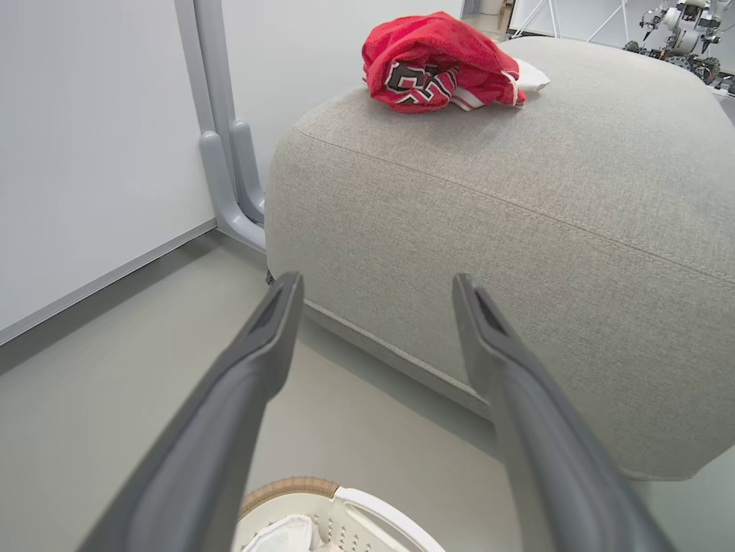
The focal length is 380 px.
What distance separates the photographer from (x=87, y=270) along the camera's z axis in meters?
0.585

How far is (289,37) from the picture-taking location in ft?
2.424

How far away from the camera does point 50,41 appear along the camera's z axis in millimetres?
440

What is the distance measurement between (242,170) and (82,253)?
0.319 m

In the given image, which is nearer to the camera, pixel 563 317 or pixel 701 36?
pixel 563 317

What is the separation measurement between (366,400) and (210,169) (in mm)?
500

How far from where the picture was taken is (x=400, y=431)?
1.717ft

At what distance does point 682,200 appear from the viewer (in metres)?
0.318

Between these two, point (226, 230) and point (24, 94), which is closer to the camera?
point (24, 94)

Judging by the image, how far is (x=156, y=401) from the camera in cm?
53.0

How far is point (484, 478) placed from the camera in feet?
1.572

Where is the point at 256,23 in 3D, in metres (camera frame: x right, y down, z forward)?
(-0.197, -0.449, 0.667)

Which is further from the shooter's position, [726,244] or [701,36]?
[701,36]

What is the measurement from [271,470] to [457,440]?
25.8 cm

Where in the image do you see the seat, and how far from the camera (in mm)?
(566,229), 323 mm

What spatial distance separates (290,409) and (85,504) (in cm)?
26.9

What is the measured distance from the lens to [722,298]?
276 mm

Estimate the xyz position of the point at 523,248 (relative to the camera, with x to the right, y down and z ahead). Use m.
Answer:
(0.141, -0.025, 0.336)
